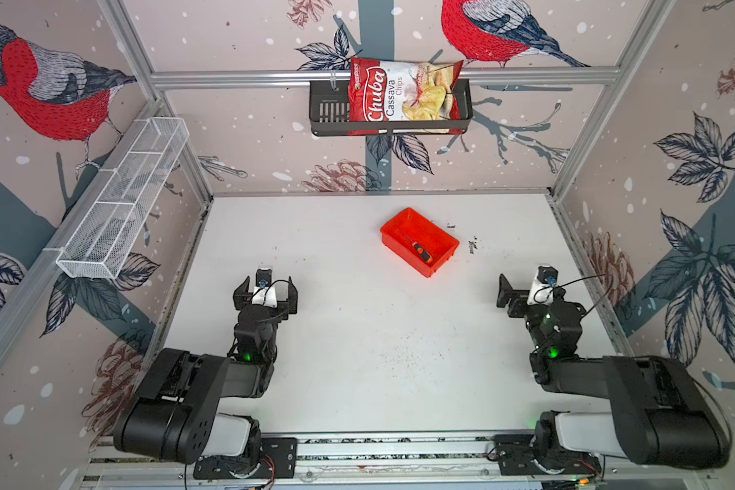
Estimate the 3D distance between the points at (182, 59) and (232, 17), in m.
0.167
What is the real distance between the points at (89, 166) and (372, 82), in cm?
64.3
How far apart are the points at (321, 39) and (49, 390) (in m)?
0.914
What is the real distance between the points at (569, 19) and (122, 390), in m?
1.354
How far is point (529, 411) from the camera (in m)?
0.806
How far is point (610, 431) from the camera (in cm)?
50.7
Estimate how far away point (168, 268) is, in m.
1.092
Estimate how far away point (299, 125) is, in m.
1.092
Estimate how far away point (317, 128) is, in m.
0.934
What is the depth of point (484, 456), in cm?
75.8
